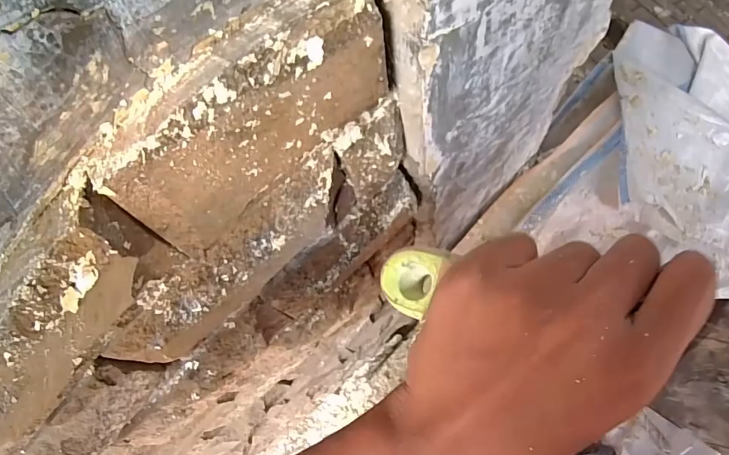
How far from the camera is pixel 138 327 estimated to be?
0.879ft

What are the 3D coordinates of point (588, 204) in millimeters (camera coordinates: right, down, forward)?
(286, -34, 547)

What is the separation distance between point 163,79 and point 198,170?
0.046m

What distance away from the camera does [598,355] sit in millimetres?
122

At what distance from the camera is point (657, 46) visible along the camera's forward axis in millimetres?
665

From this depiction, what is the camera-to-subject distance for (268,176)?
0.252 meters

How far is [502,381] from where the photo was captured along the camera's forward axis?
138 mm

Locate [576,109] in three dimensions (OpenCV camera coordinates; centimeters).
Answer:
(30.5, -18.4, 62.1)

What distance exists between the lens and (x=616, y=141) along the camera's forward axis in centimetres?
54.5

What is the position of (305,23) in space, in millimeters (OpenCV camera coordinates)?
(-30, -91, 193)

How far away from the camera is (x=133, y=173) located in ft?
0.596

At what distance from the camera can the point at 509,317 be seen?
5.41 inches

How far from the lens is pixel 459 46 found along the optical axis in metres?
0.235
